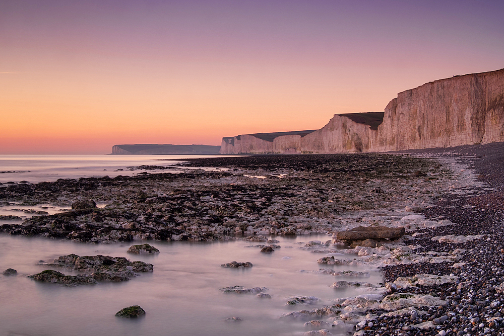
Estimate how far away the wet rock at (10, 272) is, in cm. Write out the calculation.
Edge pixels: (2, 272), (17, 271)
Physical size ≈ 24.5 cm
Size in the image = √((17 - 2)² + (272 - 271)²) = 15 px
Focal length ≈ 370 px
Distance = focal length · physical size / size in the image = 370 · 24.5 / 15 = 604.3 cm
